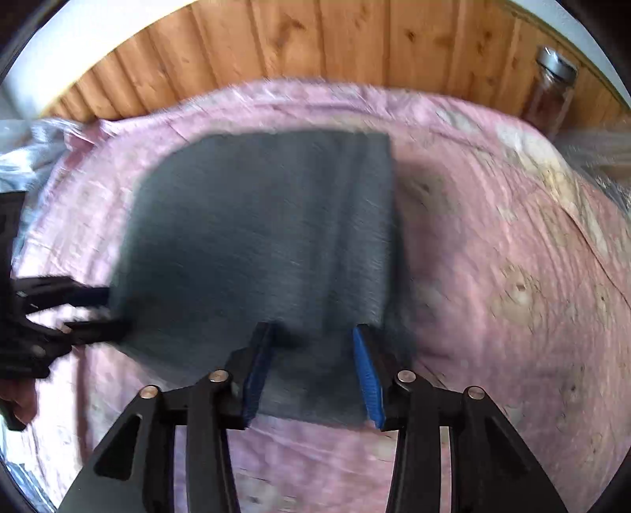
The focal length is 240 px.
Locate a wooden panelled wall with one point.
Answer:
(315, 35)

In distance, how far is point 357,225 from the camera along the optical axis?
0.132 m

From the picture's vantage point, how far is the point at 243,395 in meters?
0.068

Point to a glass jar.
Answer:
(552, 91)

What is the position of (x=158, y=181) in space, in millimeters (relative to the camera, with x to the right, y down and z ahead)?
(-127, -73, 163)

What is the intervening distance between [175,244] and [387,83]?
34.9 centimetres

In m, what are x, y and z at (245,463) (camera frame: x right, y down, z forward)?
(-0.045, 0.131, 0.120)

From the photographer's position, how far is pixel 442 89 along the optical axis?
9.76 inches

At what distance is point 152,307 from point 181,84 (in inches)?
15.67

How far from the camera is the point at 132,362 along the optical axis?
158mm

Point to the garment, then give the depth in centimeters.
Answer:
[260,229], 13.9 centimeters

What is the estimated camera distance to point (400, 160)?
216 mm

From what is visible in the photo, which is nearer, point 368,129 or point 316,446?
point 316,446

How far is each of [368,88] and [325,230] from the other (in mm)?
259

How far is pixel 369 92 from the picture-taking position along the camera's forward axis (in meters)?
0.248

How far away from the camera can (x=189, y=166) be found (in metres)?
0.162

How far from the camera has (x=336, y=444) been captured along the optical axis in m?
0.122

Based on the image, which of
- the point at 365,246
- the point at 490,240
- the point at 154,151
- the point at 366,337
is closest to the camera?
the point at 366,337

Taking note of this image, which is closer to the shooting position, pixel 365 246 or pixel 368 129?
pixel 365 246

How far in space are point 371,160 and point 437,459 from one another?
0.161 meters
